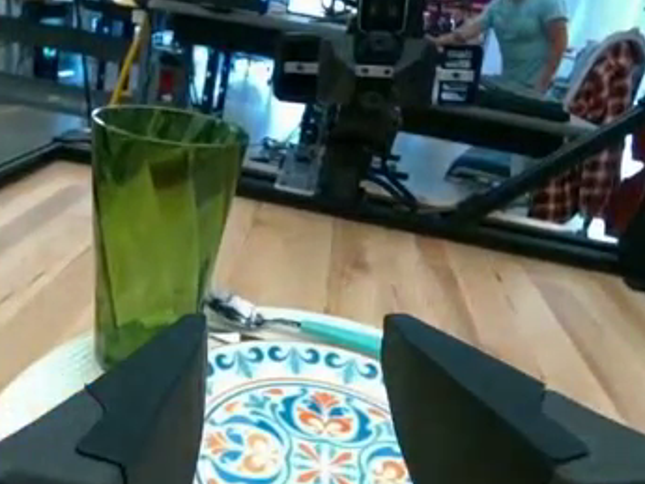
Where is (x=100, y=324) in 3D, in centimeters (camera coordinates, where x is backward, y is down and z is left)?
(-36.9, 5.2, 14.1)

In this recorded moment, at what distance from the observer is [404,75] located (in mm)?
559

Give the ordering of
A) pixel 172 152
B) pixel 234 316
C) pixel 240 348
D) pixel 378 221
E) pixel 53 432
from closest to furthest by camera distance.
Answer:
pixel 53 432
pixel 172 152
pixel 240 348
pixel 234 316
pixel 378 221

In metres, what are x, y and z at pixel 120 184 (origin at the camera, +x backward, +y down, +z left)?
(-0.316, -0.031, 0.109)

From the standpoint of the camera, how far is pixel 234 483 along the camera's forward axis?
0.30 metres

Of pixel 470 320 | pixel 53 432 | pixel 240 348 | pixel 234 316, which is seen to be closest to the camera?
pixel 53 432

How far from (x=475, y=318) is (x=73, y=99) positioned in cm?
310.8

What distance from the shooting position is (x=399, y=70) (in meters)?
0.55

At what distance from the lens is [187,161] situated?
311 mm

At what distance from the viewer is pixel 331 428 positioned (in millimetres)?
364

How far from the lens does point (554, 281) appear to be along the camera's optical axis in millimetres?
711

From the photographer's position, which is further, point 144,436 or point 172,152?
point 172,152

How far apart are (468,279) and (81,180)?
0.46 metres

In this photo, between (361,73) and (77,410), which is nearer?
(77,410)

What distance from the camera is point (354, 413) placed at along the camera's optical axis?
38.1 cm

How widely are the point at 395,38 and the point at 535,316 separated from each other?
294 millimetres

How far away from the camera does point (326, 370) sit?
40.8 cm

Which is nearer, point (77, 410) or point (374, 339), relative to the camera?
point (77, 410)

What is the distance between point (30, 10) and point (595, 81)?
2.90 m

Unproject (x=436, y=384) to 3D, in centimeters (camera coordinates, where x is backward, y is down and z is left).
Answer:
(-8.7, 2.0, -1.5)

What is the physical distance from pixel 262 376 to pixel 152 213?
0.13 metres

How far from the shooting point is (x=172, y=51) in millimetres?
1106

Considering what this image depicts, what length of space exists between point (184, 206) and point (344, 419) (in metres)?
0.16
